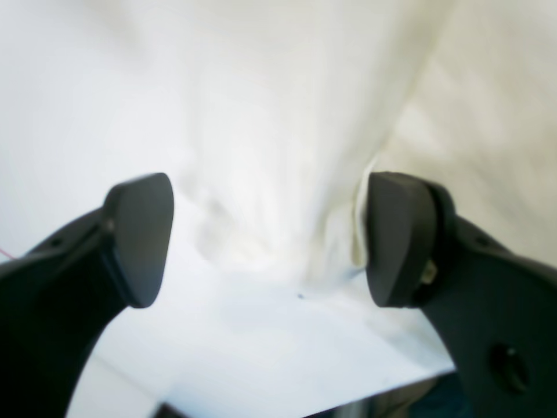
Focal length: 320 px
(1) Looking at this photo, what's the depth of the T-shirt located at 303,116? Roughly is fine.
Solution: Approx. 13 centimetres
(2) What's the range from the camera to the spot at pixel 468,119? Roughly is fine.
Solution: Approx. 10 centimetres
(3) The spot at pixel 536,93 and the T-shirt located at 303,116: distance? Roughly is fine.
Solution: Approx. 7 centimetres
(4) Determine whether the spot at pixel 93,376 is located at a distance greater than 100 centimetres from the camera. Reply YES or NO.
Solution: NO
